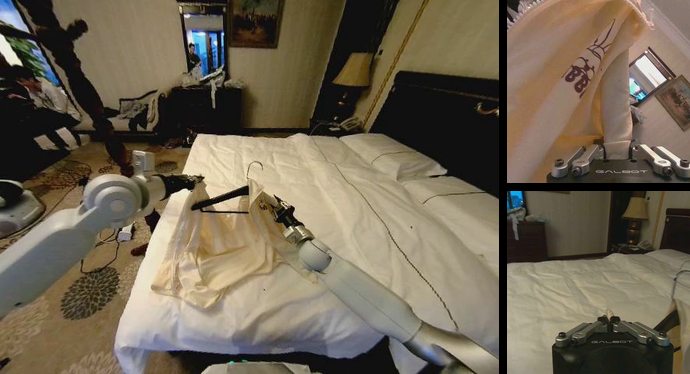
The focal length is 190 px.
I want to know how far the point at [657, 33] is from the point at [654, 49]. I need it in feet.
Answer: 1.0 ft
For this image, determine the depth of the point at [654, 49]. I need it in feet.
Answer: 11.7 ft
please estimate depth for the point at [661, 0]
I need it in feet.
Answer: 10.9 ft
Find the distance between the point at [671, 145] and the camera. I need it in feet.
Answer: 10.6 ft
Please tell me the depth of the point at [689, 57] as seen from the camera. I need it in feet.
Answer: 11.2 ft
